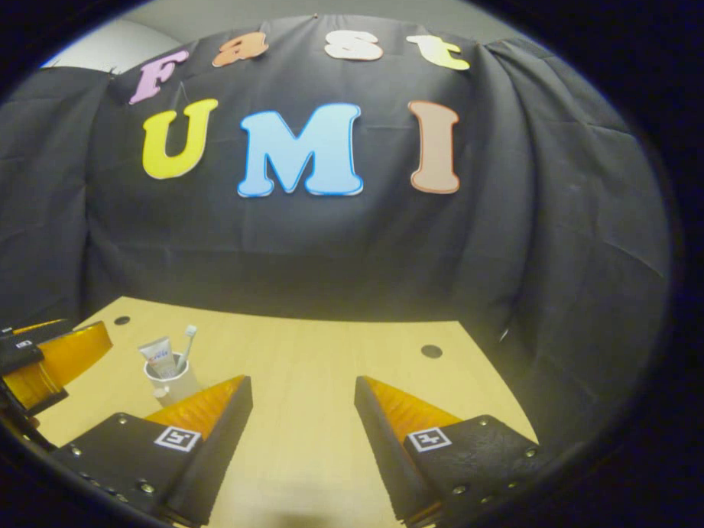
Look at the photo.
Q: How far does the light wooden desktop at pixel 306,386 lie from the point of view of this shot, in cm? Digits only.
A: 41.2
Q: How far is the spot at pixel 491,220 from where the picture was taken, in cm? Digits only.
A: 64.2
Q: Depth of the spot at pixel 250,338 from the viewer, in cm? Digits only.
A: 53.3
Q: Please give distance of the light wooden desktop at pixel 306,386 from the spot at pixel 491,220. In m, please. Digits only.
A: 0.689
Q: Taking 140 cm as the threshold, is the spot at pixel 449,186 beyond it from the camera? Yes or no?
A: No.
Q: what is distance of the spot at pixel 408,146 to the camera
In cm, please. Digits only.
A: 59.9
